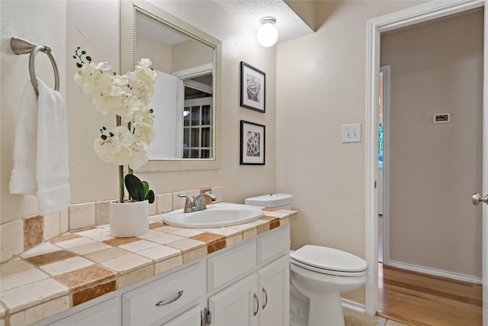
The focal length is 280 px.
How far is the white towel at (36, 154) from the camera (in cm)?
74.6
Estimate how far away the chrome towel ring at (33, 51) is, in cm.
77.3
